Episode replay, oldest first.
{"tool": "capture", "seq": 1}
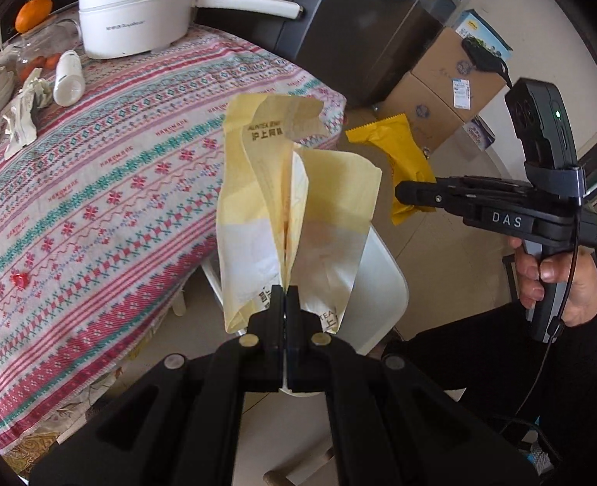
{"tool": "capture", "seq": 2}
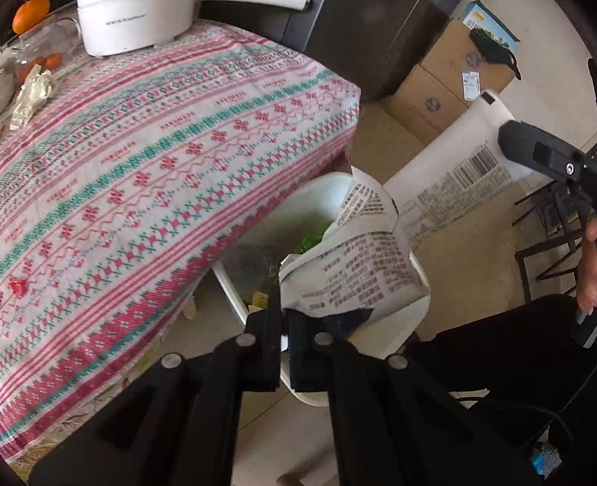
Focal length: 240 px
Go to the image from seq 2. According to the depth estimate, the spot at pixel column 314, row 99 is 26.4 cm from the camera.
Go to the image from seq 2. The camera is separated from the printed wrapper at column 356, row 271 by 10.7 cm.
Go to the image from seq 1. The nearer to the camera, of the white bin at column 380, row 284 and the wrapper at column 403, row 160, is the wrapper.
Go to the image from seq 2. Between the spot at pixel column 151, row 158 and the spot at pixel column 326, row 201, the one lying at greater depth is the spot at pixel column 326, row 201.
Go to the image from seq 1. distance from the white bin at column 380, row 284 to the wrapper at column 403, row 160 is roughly 22.0 cm
